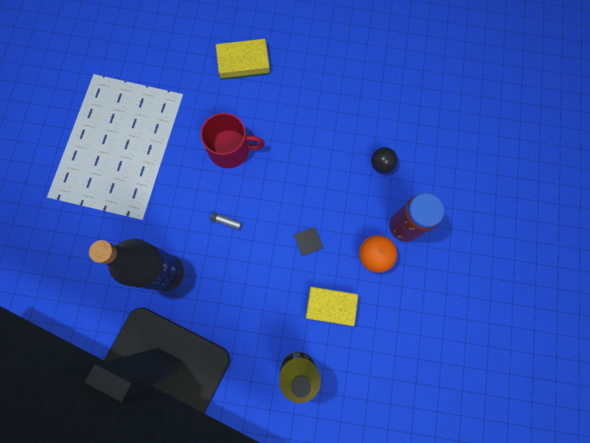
**Taking depth into account, what's the distance between the jar at pixel (417, 217) and the bottle at pixel (299, 377)? Use inches.**
13.2 inches

**The jar at pixel (417, 217) and the bottle at pixel (299, 377): which one is nearer to the camera?**
the bottle

**Estimate the camera's range to the tile at pixel (308, 241). Use inches.**
33.9 inches

**Depth estimate for the battery at pixel (226, 221), please. Use inches.**
33.7 inches

